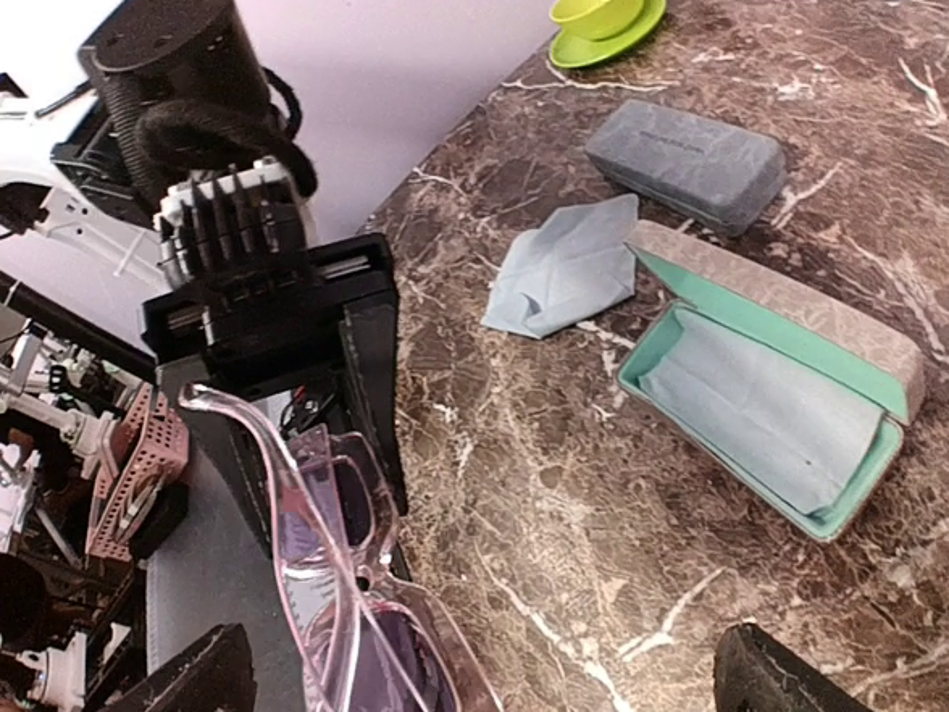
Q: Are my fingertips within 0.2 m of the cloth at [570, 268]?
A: no
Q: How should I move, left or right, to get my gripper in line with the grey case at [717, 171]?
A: right
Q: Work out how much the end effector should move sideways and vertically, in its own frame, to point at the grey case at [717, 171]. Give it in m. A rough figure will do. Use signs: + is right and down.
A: [0.15, -0.07]
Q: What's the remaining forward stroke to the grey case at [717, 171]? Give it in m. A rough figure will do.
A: 0.28
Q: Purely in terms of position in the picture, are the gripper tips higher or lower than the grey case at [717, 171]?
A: lower
